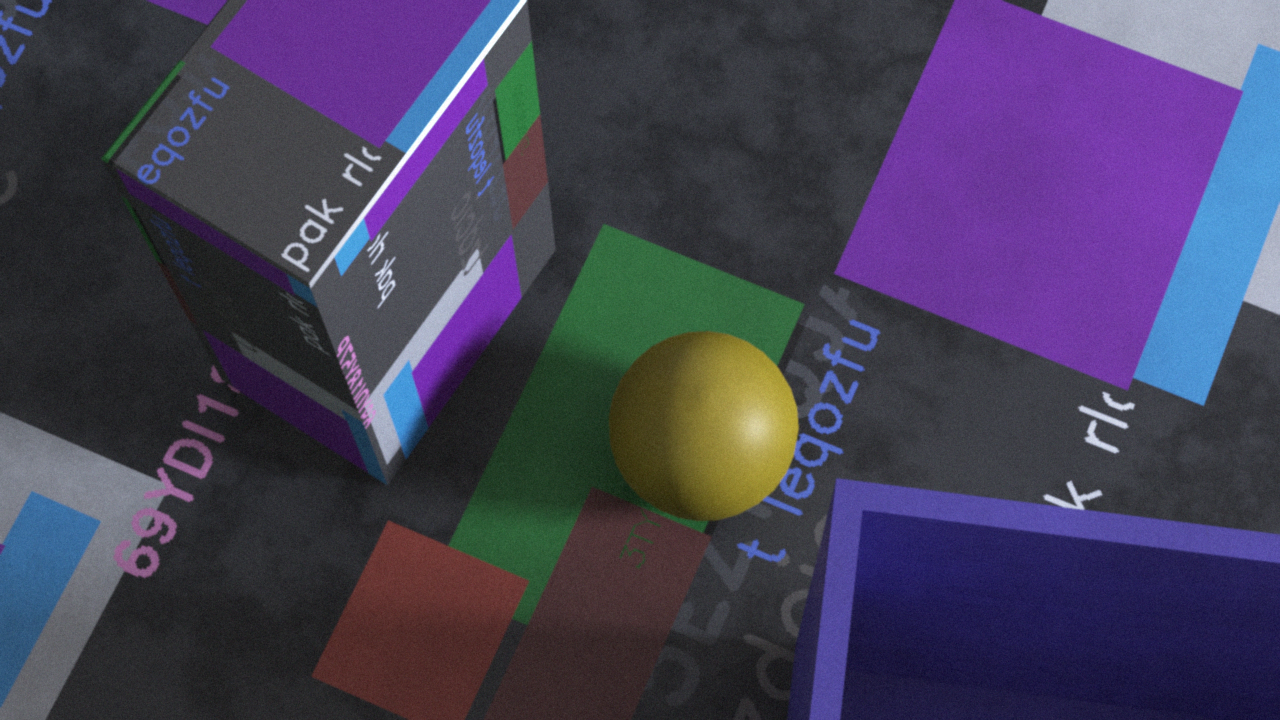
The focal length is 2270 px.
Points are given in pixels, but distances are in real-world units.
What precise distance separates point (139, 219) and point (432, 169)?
0.079 m

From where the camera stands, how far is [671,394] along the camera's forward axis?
653mm

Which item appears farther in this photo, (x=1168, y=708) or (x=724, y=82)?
(x=724, y=82)

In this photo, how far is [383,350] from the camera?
62.5 centimetres

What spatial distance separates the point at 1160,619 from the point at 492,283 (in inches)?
8.90

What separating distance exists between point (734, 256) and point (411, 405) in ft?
0.394

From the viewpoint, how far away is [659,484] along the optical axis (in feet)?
2.163

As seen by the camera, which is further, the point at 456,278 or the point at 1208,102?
the point at 1208,102

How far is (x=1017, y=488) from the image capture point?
2.297 ft

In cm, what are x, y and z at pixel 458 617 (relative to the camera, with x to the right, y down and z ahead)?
(-5.5, 7.8, 68.8)

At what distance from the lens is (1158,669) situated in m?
0.625

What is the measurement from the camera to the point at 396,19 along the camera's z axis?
57.2 cm

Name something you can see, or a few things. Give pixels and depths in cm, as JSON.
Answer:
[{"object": "box", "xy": [346, 204], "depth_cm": 55.5}]

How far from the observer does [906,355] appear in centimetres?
71.6

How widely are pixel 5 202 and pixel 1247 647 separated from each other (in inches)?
16.25

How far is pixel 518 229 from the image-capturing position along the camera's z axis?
67.8 cm

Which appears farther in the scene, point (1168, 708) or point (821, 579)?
point (1168, 708)

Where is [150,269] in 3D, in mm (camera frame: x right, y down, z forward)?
(-157, -29, 728)
